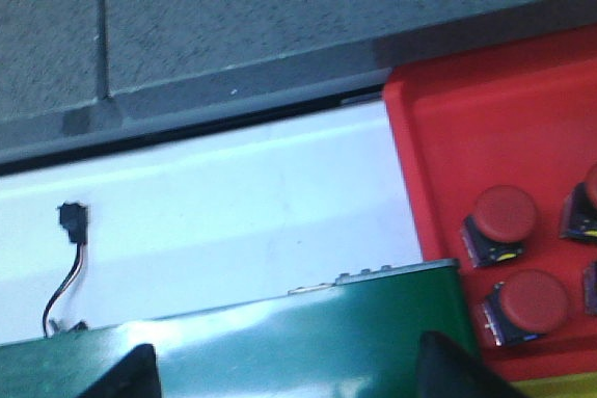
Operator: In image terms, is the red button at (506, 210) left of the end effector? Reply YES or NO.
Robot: NO
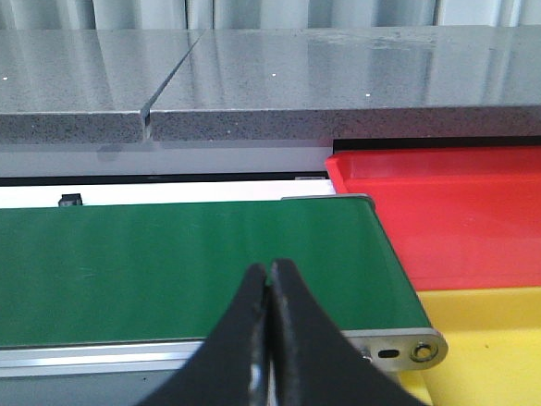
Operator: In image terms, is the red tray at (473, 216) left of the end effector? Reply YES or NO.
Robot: NO
